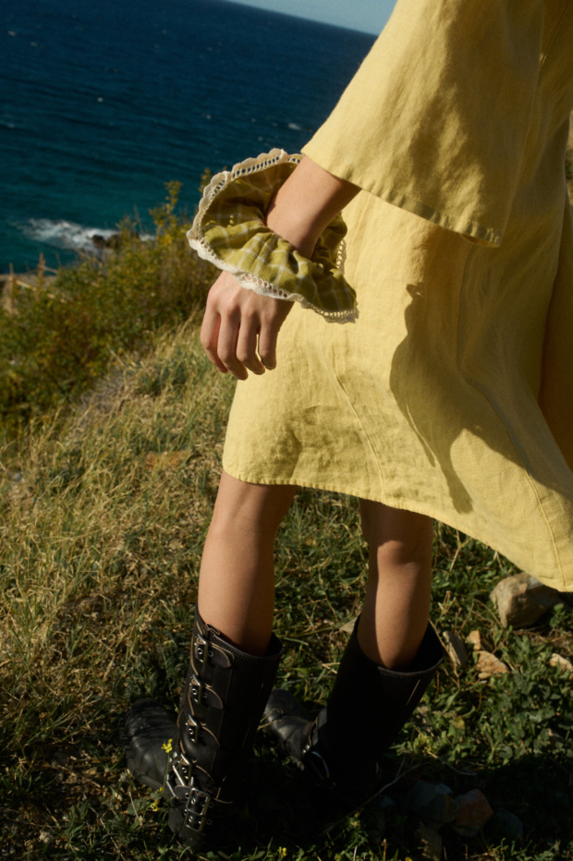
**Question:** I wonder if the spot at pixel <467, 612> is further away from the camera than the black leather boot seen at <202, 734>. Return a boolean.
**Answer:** true

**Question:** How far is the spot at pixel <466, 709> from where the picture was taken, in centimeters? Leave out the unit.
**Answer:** 162

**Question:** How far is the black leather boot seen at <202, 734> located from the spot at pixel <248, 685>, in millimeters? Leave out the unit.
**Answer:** 117

